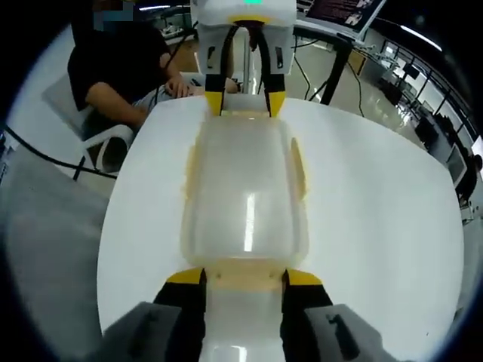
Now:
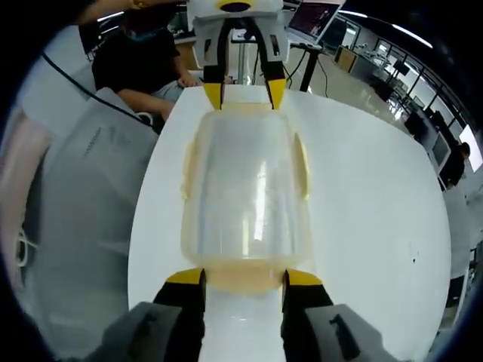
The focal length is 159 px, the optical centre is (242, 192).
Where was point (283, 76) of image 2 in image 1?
moved
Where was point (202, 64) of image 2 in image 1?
moved
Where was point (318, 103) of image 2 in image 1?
[362, 131]
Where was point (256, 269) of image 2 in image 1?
moved
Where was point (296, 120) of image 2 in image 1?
[341, 173]
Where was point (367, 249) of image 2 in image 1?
out of view
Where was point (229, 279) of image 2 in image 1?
moved
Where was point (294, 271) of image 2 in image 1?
on the gripper
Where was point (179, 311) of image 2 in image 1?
on the gripper
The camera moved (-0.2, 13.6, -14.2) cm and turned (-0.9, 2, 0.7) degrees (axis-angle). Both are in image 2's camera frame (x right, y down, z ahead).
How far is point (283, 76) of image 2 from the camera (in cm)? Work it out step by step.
Match in image 1: it moved, so can't triangulate
Estimated depth ≈ 14.4 cm
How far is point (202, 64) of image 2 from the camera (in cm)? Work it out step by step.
Match in image 1: it moved, so can't triangulate
Estimated depth ≈ 13.4 cm
